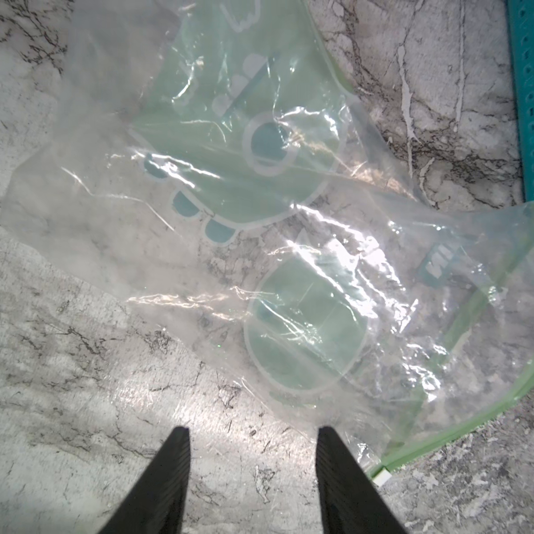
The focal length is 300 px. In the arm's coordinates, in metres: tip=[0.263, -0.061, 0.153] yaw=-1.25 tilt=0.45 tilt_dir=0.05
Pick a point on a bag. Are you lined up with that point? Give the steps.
Bag: pixel (274, 231)
Going straight down, the gripper lands at: (224, 333)
Error right in the image ≈ 0.040 m
Error up in the image ≈ 0.075 m
Image right, in the arm's axes = (cos(yaw), sin(yaw)) = (cos(-1.25), sin(-1.25)) = (0.315, -0.949)
Image up, in the arm's axes = (-sin(yaw), cos(yaw)) = (0.949, 0.315)
Move = error right × image right + error up × image up = 0.040 × (0.315, -0.949) + 0.075 × (0.949, 0.315) = (0.084, -0.014) m
New position = tip + move = (0.263, -0.061) + (0.084, -0.014) = (0.347, -0.075) m
Distance to move = √(0.084² + (-0.014)²) = 0.085 m
Lined up (within 0.02 m)? 0.085 ≥ 0.02, so no
